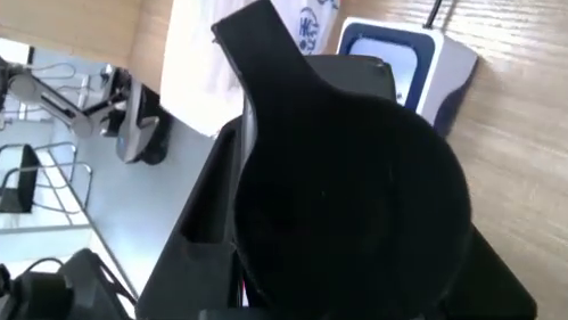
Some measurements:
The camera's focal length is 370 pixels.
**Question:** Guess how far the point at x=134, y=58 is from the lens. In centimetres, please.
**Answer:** It's 77.4 centimetres away.

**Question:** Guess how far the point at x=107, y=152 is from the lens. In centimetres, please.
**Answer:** Approximately 273.9 centimetres.

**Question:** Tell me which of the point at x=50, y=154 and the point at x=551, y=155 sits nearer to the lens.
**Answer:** Looks like the point at x=551, y=155.

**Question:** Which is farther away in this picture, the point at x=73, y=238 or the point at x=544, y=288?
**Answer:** It's the point at x=73, y=238.

